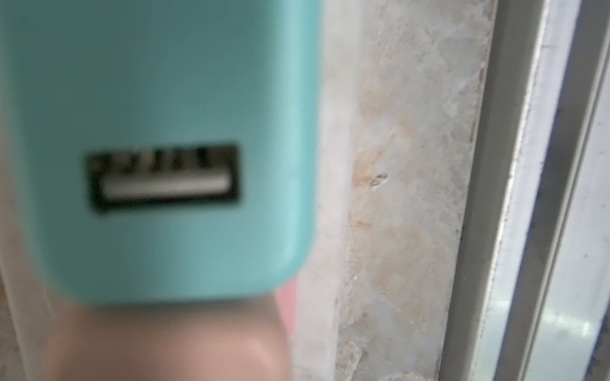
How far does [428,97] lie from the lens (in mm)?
119

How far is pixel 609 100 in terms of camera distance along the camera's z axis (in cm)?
13.0

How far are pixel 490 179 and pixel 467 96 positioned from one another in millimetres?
25

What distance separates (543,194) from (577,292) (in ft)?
0.115

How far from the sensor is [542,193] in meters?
0.136

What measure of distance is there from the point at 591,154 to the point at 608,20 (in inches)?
1.25

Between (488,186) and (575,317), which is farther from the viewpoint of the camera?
(575,317)

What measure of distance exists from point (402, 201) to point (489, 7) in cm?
5.0

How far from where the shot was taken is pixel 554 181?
0.136m

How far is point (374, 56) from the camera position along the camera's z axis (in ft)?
0.363

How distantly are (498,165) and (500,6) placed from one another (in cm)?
3.9

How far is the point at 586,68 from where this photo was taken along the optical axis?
0.126 m

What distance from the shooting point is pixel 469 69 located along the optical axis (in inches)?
4.70

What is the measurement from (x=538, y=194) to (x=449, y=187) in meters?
0.025

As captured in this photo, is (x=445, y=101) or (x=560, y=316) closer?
(x=445, y=101)

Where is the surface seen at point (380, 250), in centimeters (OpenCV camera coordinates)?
(2.1, 1.7, 13.0)

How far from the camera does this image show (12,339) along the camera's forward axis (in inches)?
4.08

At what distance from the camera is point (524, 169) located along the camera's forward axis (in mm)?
132

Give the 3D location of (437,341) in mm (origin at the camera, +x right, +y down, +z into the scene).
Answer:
(41, 47, 147)

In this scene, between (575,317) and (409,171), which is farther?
(575,317)

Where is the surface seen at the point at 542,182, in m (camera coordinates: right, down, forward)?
(0.063, -0.002, 0.135)
